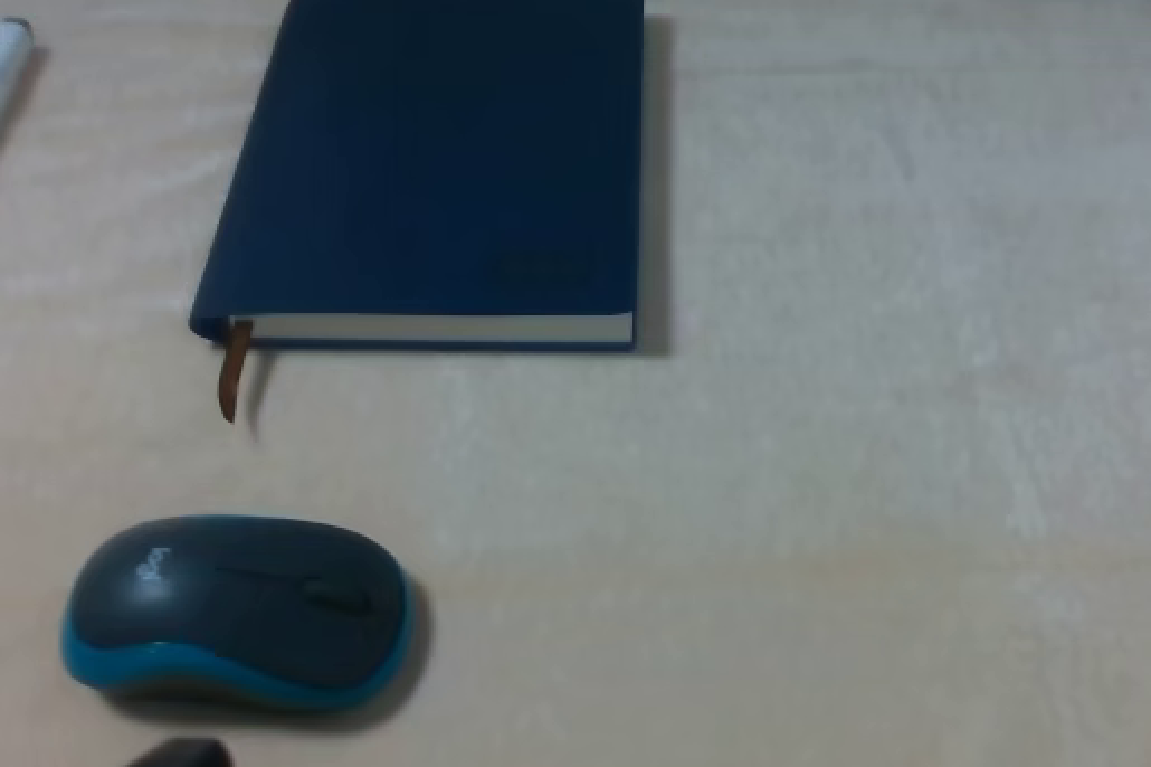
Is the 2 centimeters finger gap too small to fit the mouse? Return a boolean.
true
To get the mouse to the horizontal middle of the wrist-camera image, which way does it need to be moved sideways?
right
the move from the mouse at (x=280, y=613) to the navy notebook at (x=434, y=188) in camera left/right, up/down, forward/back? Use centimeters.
right by 1.5 centimeters; up by 15.0 centimeters; forward by 13.8 centimeters
